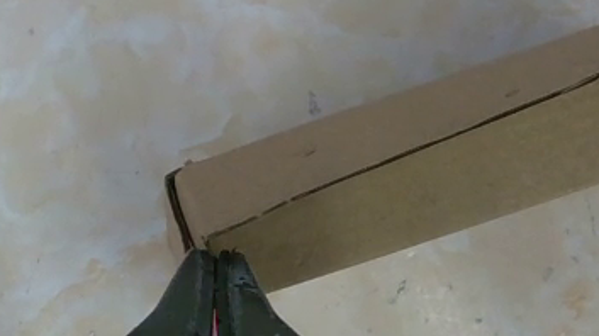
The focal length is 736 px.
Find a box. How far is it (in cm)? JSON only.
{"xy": [538, 134], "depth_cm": 15.7}
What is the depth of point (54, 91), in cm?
29.6
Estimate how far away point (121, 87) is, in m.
0.297
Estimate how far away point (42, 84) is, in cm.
29.6
